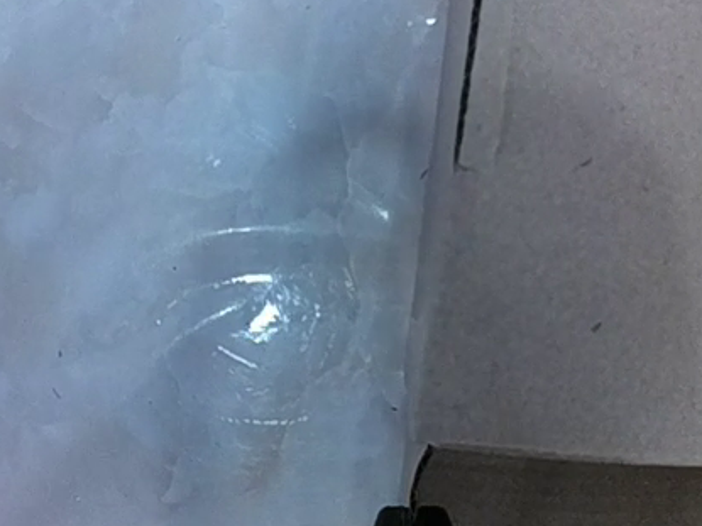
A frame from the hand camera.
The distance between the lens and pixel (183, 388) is 14 centimetres.
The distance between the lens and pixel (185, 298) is 14 centimetres.
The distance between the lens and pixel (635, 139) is 7 centimetres.
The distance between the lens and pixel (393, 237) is 13 centimetres.
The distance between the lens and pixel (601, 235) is 7 centimetres.
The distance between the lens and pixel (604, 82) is 7 centimetres.
